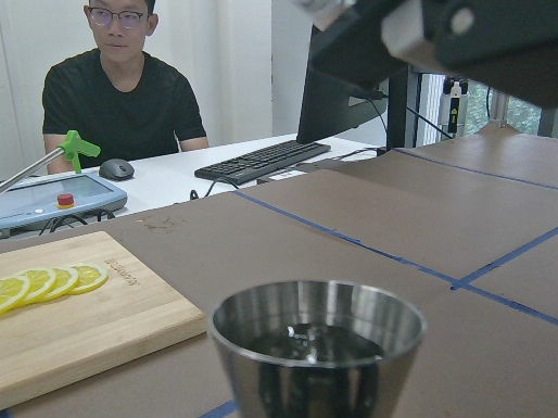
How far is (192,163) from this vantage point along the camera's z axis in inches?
54.41

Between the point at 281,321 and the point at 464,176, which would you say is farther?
the point at 464,176

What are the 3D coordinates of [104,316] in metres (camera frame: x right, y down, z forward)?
(-0.143, 0.088, 0.409)

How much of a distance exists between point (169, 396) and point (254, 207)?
0.400 metres

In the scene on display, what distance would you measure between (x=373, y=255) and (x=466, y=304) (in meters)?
0.126

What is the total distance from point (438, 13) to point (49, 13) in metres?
2.567

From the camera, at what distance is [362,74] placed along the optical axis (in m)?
0.157

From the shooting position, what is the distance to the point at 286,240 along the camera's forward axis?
60.8 centimetres

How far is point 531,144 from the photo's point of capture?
1.120m

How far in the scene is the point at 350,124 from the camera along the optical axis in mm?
1113

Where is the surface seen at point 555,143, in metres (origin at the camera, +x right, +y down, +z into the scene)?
(0.612, -0.144, 1.132)

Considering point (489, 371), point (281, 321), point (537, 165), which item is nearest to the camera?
point (281, 321)

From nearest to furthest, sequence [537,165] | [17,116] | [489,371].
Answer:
[489,371] → [537,165] → [17,116]

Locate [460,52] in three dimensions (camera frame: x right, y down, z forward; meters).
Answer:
(0.037, -0.032, 0.103)

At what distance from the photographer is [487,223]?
66.4 cm

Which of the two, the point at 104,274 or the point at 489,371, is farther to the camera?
the point at 104,274

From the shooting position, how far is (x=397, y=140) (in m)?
1.134

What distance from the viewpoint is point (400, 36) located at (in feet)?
0.408

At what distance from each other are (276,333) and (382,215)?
0.576 meters

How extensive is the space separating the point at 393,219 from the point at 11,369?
48.5 centimetres

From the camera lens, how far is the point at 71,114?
4.454 feet

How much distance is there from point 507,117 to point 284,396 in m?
1.286

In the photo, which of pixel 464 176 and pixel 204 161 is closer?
pixel 464 176
